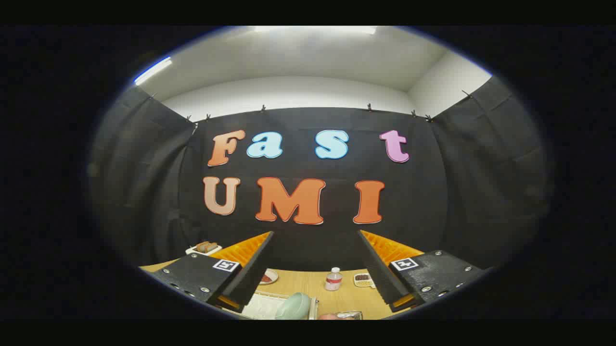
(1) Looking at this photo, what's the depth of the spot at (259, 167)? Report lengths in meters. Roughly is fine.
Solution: About 0.87 m.
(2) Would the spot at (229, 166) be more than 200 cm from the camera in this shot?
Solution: no
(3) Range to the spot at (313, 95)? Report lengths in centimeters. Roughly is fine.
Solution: Close to 146 cm.
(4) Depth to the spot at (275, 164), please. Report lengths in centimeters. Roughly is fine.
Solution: Its depth is about 87 cm.
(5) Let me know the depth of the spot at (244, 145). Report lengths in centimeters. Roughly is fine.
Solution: The depth is 91 cm.
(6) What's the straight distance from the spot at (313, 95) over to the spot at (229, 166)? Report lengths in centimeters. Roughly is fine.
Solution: The distance is about 122 cm.
